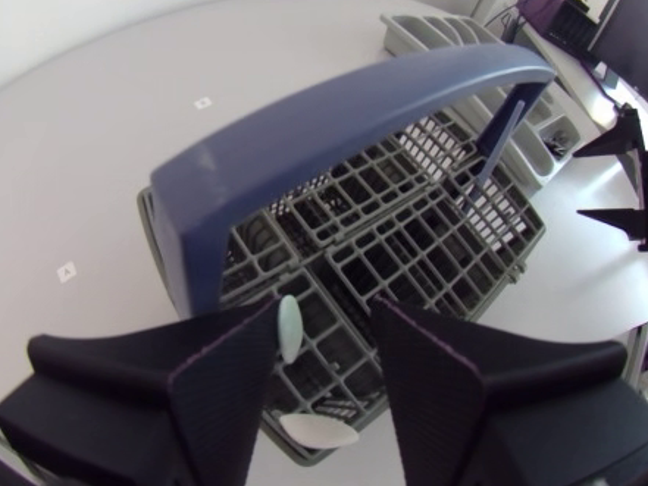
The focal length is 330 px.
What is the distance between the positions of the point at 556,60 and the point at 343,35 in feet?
2.749

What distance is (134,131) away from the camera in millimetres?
304

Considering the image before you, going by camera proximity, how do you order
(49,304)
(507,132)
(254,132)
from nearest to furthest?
(254,132), (507,132), (49,304)

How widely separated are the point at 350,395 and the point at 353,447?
0.135 metres

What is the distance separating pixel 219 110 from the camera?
0.341m

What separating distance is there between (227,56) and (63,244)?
0.317m

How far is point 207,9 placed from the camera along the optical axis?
445 millimetres

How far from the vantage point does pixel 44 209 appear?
242mm

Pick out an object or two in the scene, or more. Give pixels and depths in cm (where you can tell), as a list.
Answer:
- pale green utensil handle (290, 329)
- basket (460, 238): 17.7 cm
- blue utensil (503, 135): 19.2 cm

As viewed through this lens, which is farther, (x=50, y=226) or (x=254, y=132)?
(x=50, y=226)

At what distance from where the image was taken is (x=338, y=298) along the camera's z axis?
0.153 metres

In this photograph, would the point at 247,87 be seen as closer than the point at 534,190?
Yes

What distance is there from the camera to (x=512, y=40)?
1.047m

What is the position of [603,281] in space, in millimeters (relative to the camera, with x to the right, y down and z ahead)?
(410, 65, 362)

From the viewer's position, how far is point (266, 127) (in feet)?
0.208

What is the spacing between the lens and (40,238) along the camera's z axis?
230 mm

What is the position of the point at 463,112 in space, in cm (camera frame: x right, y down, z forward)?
(20.0, -18.4, 41.9)

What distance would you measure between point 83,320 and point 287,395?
7.99 inches
